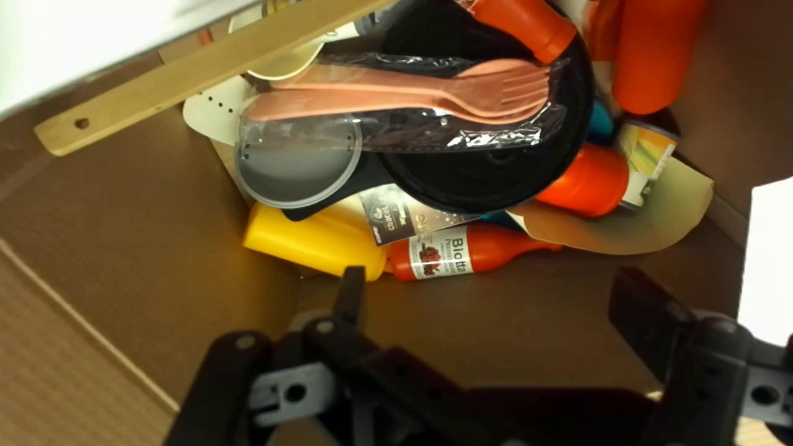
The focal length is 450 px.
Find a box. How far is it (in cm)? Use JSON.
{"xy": [133, 279], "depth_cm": 19.3}
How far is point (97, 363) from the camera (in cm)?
16.7
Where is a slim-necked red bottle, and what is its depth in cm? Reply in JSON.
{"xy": [472, 248], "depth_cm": 30.2}
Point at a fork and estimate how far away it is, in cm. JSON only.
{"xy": [494, 95], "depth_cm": 23.4}
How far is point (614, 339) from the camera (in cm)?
24.5
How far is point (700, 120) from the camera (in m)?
0.256
